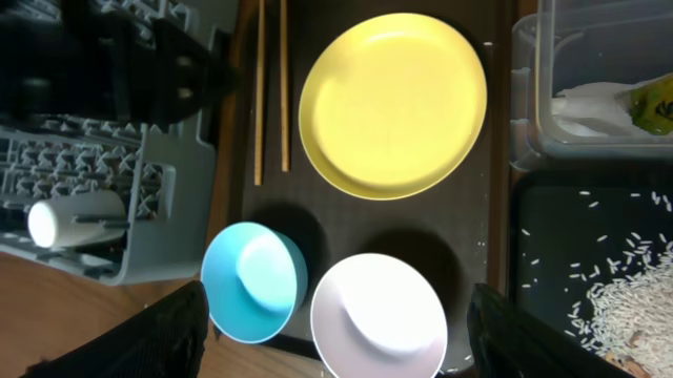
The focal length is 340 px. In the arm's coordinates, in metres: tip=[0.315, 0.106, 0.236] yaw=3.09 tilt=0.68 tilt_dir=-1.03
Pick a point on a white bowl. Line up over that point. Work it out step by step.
White bowl: pixel (380, 330)
Going straight down, the gripper lands at: (442, 255)
Error right in the image: about -0.057 m
Error up in the image: about -0.071 m
Image right, in the arm's axes = (cos(yaw), sin(yaw)) = (cos(3.09), sin(3.09)) = (-0.999, 0.052)
Image up, in the arm's axes = (-sin(yaw), cos(yaw)) = (-0.052, -0.999)
Move = error right * image right + error up * image up = -0.057 * (-0.999, 0.052) + (-0.071) * (-0.052, -0.999) = (0.061, 0.068) m
New position = tip + move = (0.315, 0.106) + (0.061, 0.068) = (0.376, 0.174) m
Length of the move = sqrt(0.061^2 + 0.068^2) = 0.091 m
Lined up to begin with (within 0.02 m)? 0.091 >= 0.02, so no
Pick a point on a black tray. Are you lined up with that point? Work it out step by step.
Black tray: pixel (426, 229)
Going straight down, the gripper lands at: (442, 255)
Error right in the image: about -0.014 m
Error up in the image: about 0.024 m
Image right, in the arm's axes = (cos(yaw), sin(yaw)) = (cos(3.09), sin(3.09)) = (-0.999, 0.052)
Image up, in the arm's axes = (-sin(yaw), cos(yaw)) = (-0.052, -0.999)
Move = error right * image right + error up * image up = -0.014 * (-0.999, 0.052) + 0.024 * (-0.052, -0.999) = (0.013, -0.025) m
New position = tip + move = (0.315, 0.106) + (0.013, -0.025) = (0.328, 0.081) m
Length of the move = sqrt(0.013^2 + (-0.025)^2) = 0.028 m
Lined up (within 0.02 m)? 0.028 >= 0.02, so no
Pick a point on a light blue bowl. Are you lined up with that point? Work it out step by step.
Light blue bowl: pixel (253, 271)
Going straight down, the gripper lands at: (442, 255)
Error right in the image: about -0.210 m
Error up in the image: about -0.025 m
Image right, in the arm's axes = (cos(yaw), sin(yaw)) = (cos(3.09), sin(3.09)) = (-0.999, 0.052)
Image up, in the arm's axes = (-sin(yaw), cos(yaw)) = (-0.052, -0.999)
Move = error right * image right + error up * image up = -0.210 * (-0.999, 0.052) + (-0.025) * (-0.052, -0.999) = (0.211, 0.014) m
New position = tip + move = (0.315, 0.106) + (0.211, 0.014) = (0.526, 0.120) m
Length of the move = sqrt(0.211^2 + 0.014^2) = 0.211 m
Lined up (within 0.02 m)? 0.211 >= 0.02, so no
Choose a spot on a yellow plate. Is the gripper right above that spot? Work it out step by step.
Yellow plate: pixel (393, 103)
Going straight down, the gripper lands at: (442, 255)
Error right in the image: about -0.043 m
Error up in the image: about 0.151 m
Image right, in the arm's axes = (cos(yaw), sin(yaw)) = (cos(3.09), sin(3.09)) = (-0.999, 0.052)
Image up, in the arm's axes = (-sin(yaw), cos(yaw)) = (-0.052, -0.999)
Move = error right * image right + error up * image up = -0.043 * (-0.999, 0.052) + 0.151 * (-0.052, -0.999) = (0.035, -0.153) m
New position = tip + move = (0.315, 0.106) + (0.035, -0.153) = (0.350, -0.047) m
Length of the move = sqrt(0.035^2 + (-0.153)^2) = 0.157 m
Lined up (within 0.02 m)? 0.157 >= 0.02, so no
